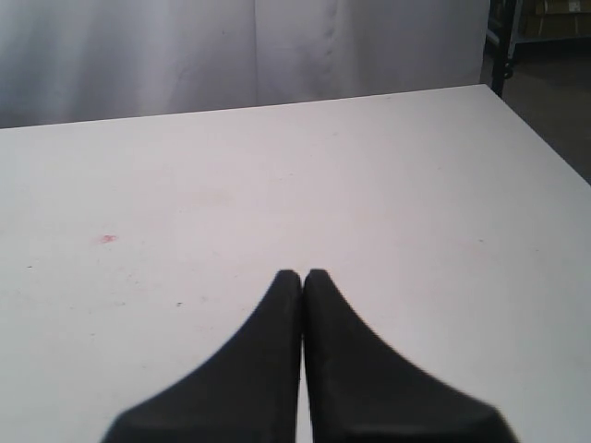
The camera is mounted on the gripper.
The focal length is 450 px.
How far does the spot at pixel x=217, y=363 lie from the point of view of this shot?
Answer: 0.073 m
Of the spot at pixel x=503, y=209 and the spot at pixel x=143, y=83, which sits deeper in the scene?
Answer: the spot at pixel x=143, y=83
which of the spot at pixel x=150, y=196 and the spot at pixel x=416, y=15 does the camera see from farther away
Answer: the spot at pixel x=416, y=15
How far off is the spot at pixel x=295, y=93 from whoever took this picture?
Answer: 0.731 m
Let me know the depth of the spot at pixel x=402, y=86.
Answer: 0.737 m
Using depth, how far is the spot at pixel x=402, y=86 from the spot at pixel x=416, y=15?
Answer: 0.107 m
